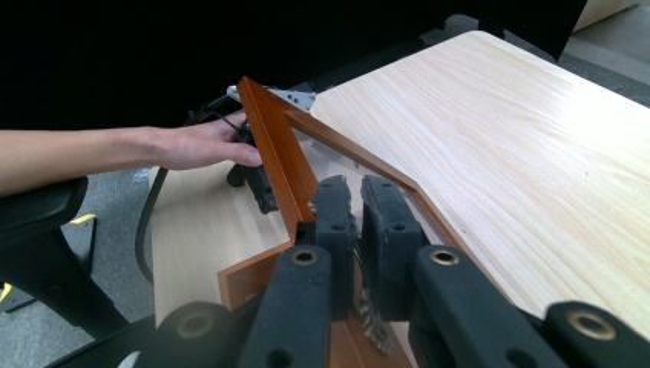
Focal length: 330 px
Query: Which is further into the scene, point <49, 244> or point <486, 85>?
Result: point <486, 85>
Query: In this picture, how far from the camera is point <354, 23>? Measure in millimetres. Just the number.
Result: 1021
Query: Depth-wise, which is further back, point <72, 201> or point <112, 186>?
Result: point <112, 186>
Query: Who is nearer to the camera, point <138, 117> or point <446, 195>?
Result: point <446, 195>
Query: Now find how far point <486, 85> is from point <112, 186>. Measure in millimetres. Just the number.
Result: 1709
